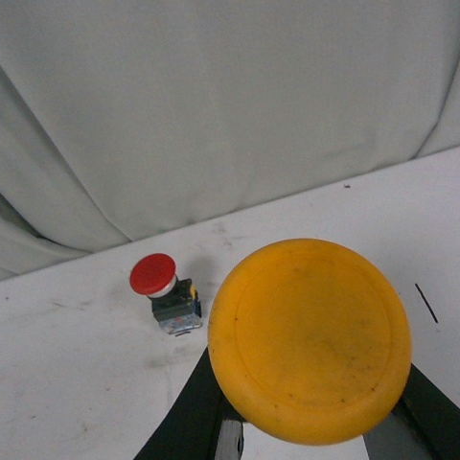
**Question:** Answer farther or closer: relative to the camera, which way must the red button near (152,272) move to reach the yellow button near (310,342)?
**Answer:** closer

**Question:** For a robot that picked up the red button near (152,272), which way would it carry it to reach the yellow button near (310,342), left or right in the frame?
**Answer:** right

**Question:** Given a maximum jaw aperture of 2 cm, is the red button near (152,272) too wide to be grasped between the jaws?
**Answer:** Yep

